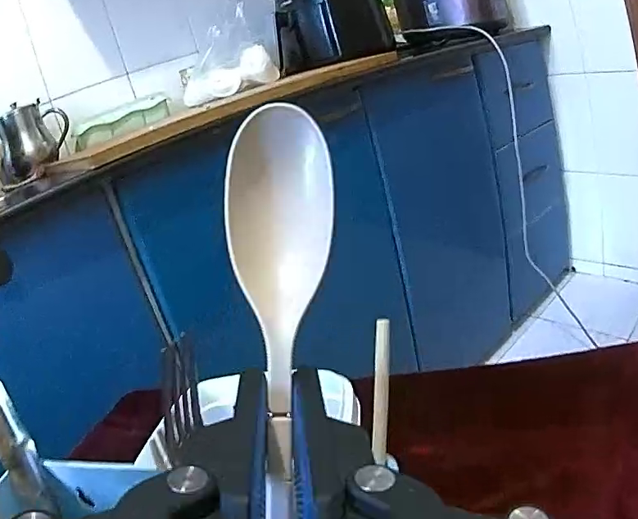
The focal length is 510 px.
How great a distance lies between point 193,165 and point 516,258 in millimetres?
927

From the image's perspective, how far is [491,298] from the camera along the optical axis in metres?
1.225

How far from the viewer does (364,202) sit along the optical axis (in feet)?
2.967

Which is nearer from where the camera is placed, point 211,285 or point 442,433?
point 442,433

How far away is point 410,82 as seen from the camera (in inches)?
36.82

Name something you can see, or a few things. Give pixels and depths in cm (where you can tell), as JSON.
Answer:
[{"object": "metal utensil", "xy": [17, 453], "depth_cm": 20.3}, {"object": "white utensil holder", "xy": [218, 398]}, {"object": "pale plastic spoon", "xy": [280, 195], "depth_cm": 14.2}, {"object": "dark red cloth", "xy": [558, 466], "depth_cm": 28.9}]

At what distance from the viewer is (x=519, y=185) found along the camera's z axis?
1.238 m

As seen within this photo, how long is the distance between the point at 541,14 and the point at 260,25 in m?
0.817

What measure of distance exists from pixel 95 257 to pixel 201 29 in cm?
80.5

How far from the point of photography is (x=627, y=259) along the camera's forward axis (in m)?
1.360

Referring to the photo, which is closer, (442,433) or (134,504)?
(134,504)

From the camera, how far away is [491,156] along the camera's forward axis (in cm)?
113.7

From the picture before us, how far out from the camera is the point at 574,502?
0.847 feet

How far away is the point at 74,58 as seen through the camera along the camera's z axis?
990 mm

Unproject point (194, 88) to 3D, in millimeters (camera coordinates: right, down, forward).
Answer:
(-261, -364, 1005)

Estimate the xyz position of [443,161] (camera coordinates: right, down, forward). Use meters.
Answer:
(0.265, -0.204, 1.026)

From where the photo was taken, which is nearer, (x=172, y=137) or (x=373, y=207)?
(x=172, y=137)

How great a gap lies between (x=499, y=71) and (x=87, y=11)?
3.304 ft
